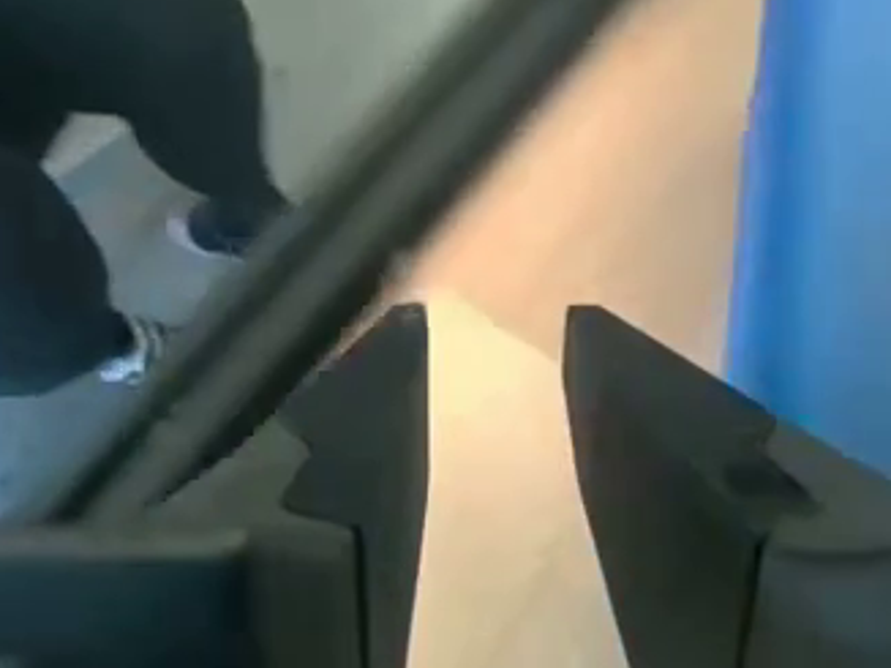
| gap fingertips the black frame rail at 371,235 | 61mm |
